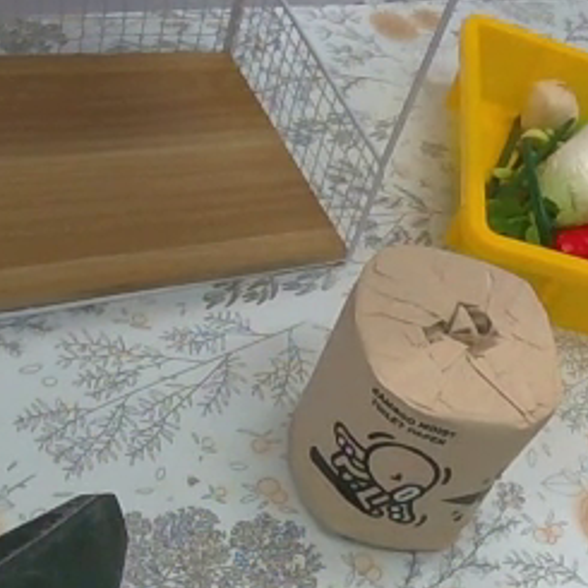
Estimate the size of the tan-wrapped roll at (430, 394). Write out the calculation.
Real size ≈ 14.3 cm
Endpoints: (359, 538), (493, 270)
Size in the image = √((493 - 359)² + (538 - 270)²) = 300 px
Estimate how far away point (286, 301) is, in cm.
54.3
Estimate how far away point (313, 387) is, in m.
0.443
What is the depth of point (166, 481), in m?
0.450
